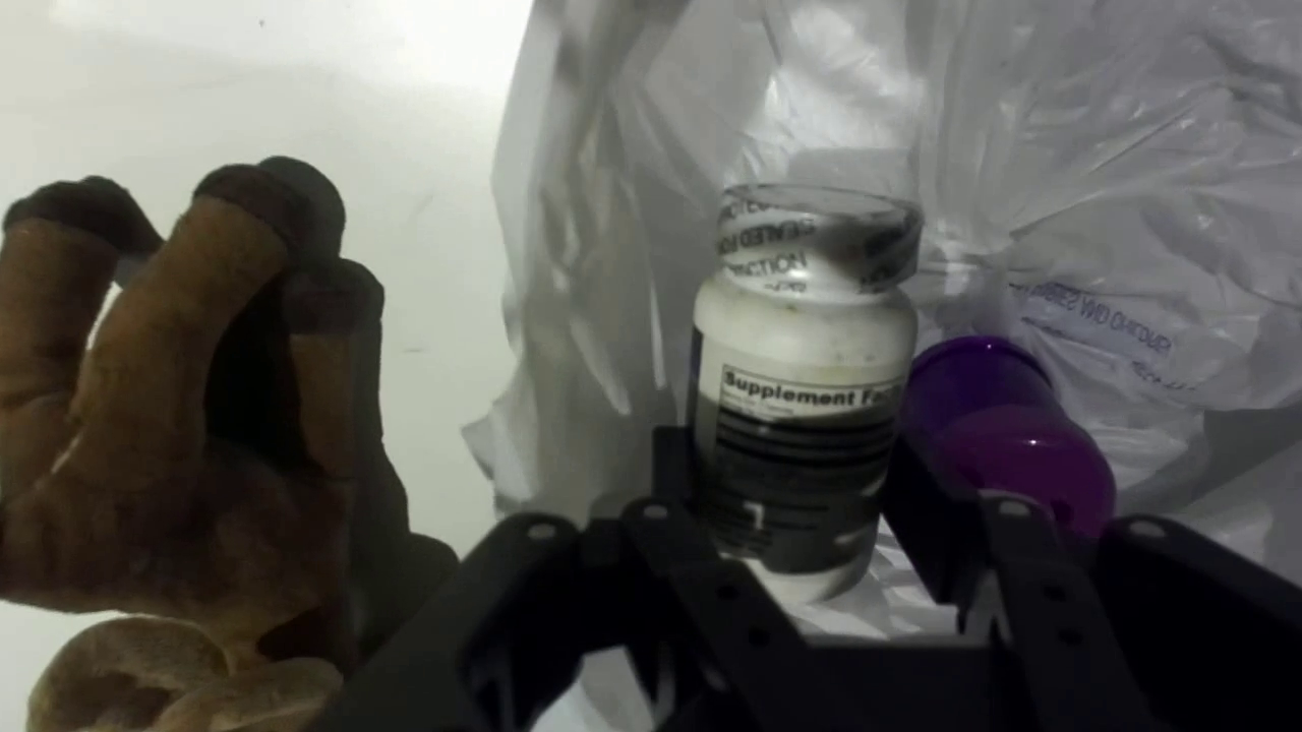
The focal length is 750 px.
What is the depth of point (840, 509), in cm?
15.2
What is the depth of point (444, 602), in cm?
10.0
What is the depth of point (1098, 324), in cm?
21.0
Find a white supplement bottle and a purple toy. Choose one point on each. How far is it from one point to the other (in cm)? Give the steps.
White supplement bottle: at (804, 340), depth ~ 14.0 cm
Purple toy: at (1007, 436), depth ~ 17.5 cm
Gap across the image ~ 5.9 cm
Depth gap = 17.5 - 14.0 = 3.5 cm
Distance = sqrt(gap across the image**2 + depth gap**2) = sqrt(5.9**2 + 3.5**2) = 6.9 cm
